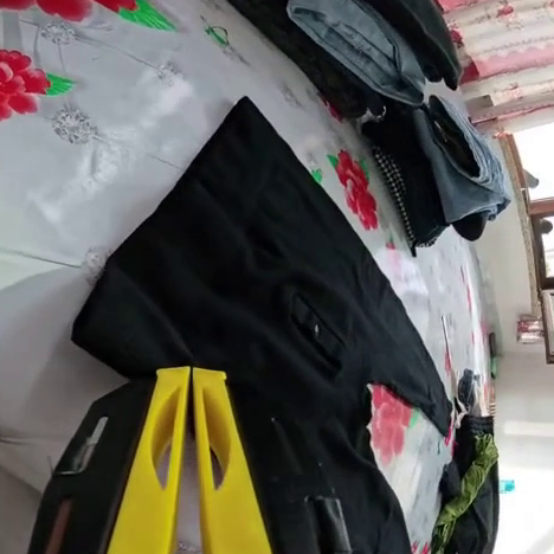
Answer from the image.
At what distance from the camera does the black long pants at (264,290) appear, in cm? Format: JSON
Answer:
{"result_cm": 35.9}
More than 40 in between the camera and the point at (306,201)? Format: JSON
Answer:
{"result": false}
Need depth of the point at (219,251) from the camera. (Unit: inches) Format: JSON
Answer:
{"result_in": 12.6}
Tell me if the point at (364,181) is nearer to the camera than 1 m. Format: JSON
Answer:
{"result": true}
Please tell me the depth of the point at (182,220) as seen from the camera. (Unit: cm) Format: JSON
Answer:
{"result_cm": 29.9}
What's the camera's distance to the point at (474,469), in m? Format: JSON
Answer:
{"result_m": 1.013}
